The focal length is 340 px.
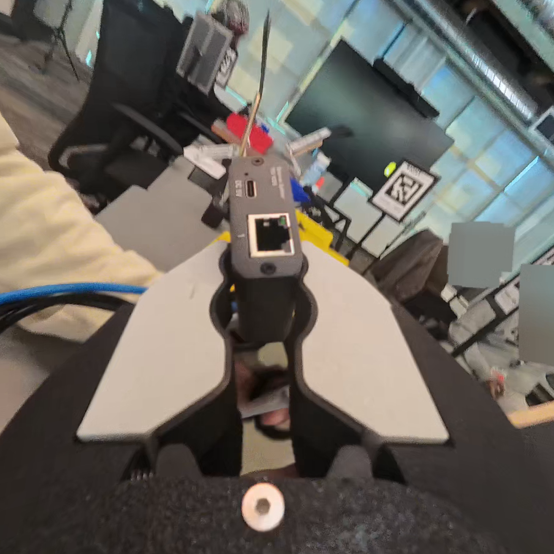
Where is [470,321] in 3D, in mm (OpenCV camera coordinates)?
(1015, 232, 1834)

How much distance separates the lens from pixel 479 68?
4101 mm

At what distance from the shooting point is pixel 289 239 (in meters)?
0.109

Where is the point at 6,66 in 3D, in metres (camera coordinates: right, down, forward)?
(-2.100, -1.631, 2.540)

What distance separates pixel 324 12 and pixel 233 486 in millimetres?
5485

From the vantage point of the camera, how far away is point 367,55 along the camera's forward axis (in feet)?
14.746

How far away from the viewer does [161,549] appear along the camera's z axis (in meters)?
0.045

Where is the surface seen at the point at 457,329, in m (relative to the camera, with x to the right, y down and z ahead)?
(0.948, 0.279, 1.832)

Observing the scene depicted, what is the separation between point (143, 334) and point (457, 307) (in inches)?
124.74

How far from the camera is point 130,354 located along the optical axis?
77 mm

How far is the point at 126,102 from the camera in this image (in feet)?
4.102

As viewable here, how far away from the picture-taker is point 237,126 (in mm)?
2041

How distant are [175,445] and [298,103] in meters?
4.072

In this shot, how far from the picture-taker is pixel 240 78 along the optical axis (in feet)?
14.762

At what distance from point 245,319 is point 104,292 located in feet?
0.454

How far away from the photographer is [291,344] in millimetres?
203

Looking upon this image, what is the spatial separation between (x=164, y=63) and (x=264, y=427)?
1561mm
